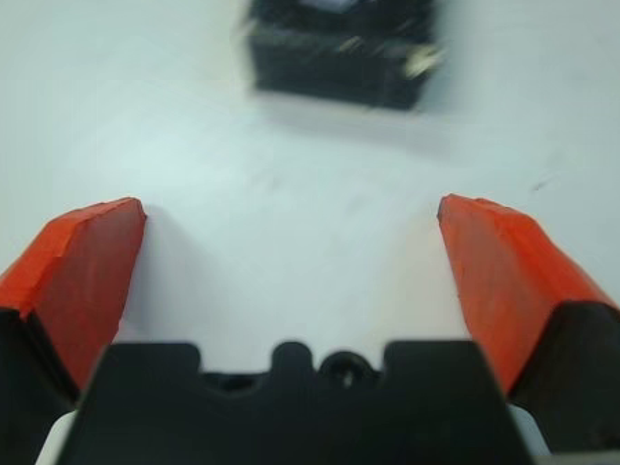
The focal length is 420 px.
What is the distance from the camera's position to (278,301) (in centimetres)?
11.8

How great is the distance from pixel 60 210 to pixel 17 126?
3.8cm

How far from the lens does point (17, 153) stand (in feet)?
0.442

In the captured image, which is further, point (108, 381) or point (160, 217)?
point (160, 217)

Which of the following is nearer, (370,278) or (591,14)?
(370,278)

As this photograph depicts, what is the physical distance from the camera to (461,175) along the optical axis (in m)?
0.138

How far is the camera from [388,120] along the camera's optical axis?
14.6 centimetres

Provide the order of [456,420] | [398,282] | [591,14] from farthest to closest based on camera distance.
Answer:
[591,14], [398,282], [456,420]

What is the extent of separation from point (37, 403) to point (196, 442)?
51 millimetres

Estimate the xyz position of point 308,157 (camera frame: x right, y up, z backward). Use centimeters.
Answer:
(-0.1, 2.5, -13.9)

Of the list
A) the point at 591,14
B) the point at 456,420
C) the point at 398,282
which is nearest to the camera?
the point at 456,420

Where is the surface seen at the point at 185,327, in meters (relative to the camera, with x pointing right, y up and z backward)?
(-0.035, -0.027, -0.114)

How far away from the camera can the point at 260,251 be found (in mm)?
124

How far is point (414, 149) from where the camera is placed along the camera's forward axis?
5.58 inches

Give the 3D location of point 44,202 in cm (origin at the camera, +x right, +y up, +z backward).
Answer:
(-8.4, 1.0, -12.8)

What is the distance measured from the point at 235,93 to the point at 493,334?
113 millimetres

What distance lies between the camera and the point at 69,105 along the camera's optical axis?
0.143m

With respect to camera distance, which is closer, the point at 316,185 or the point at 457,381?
the point at 457,381

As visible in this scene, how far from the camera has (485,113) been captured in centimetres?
14.9

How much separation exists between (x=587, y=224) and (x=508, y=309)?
0.218ft

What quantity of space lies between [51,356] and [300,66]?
11.0 cm

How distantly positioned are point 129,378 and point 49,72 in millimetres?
141

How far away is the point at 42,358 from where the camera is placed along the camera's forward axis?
0.075 metres
